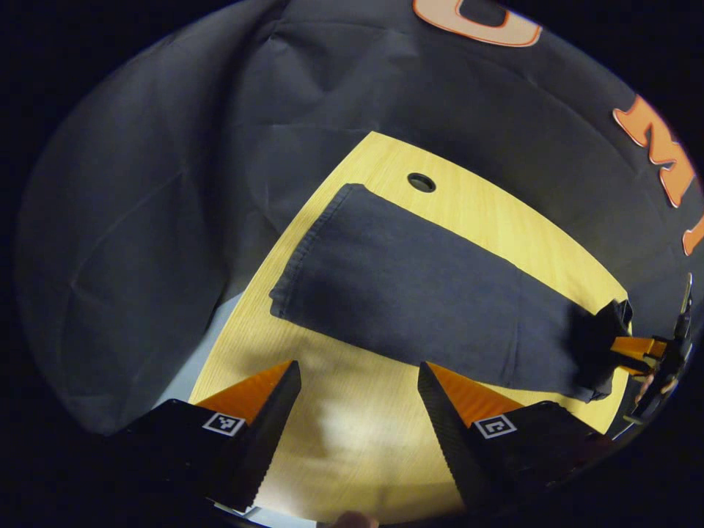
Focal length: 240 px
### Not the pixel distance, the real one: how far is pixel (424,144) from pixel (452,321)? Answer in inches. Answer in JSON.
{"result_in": 19.7}

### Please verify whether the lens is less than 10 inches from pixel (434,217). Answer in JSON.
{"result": false}

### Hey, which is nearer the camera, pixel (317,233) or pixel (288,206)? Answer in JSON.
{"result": "pixel (317,233)"}

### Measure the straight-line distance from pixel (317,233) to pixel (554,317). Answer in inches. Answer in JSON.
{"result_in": 16.1}

